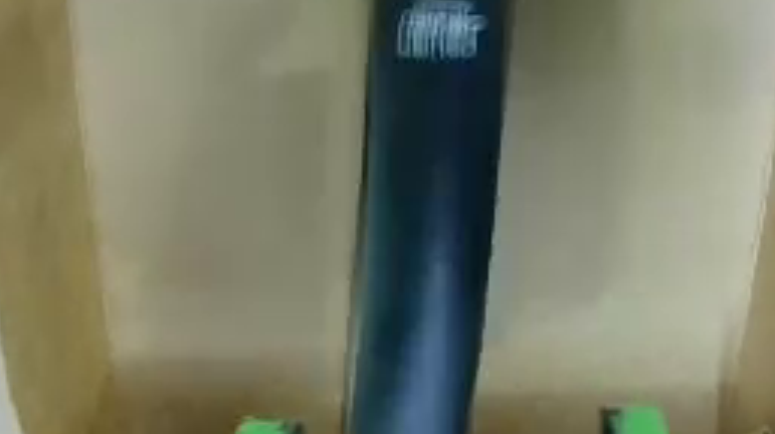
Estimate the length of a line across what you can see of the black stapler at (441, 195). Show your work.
Real size ≈ 3.0 cm
Endpoints: (361, 191), (496, 199)
Apparent size = sqrt((496 - 361)^2 + (199 - 191)^2) = 135 px
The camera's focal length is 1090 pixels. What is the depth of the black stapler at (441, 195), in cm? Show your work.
Depth = focal length * real size / apparent size = 1090 * 3.0 / 135 = 24.2 cm
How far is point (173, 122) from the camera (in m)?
0.274
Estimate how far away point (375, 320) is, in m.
0.247
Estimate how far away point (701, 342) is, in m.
0.301
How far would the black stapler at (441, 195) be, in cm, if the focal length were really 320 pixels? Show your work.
Depth = focal length * real size / apparent size = 320 * 3.0 / 135 = 7.1 cm
